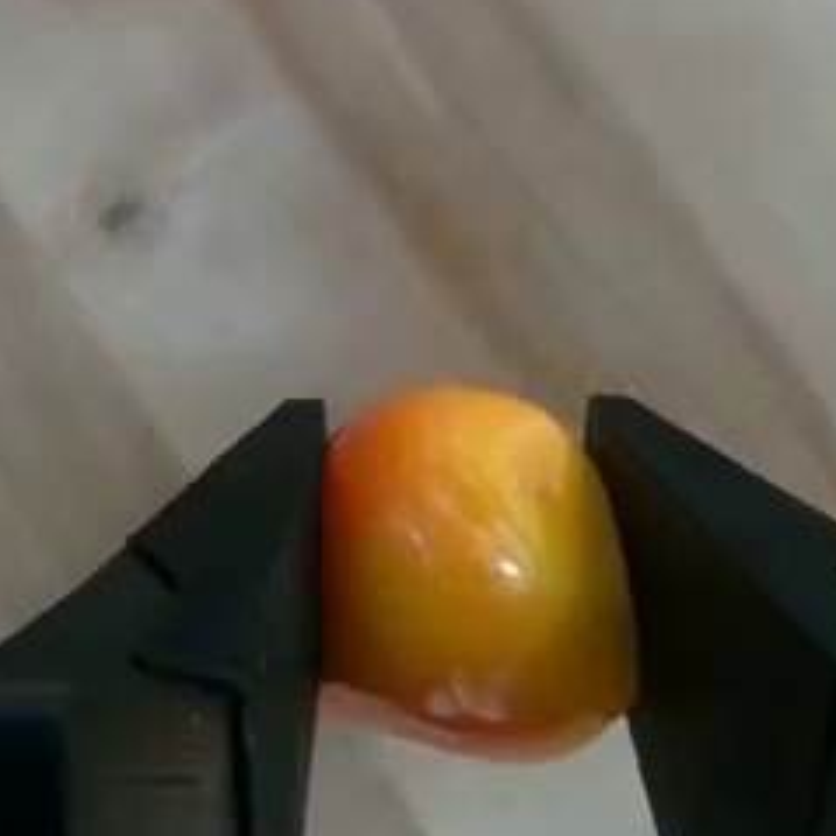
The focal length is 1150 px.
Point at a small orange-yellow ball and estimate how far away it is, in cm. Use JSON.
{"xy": [470, 561], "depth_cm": 8.4}
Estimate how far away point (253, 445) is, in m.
0.094
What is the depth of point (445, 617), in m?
0.084
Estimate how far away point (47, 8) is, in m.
0.120
